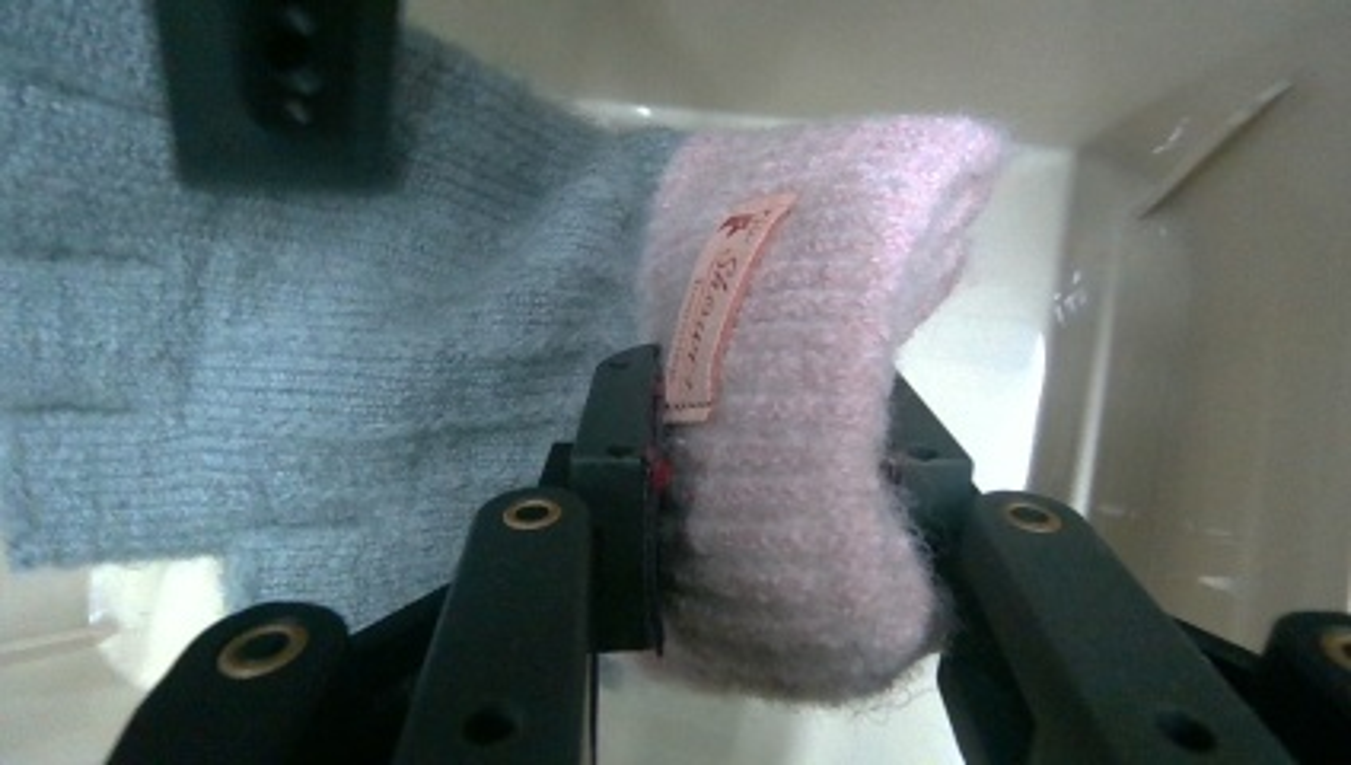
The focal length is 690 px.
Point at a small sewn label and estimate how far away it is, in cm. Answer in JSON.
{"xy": [724, 301], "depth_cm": 9.3}
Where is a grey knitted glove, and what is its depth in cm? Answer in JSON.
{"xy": [288, 349], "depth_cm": 10.8}
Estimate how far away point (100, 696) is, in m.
0.17
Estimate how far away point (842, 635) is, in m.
0.07
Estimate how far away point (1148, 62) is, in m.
0.13
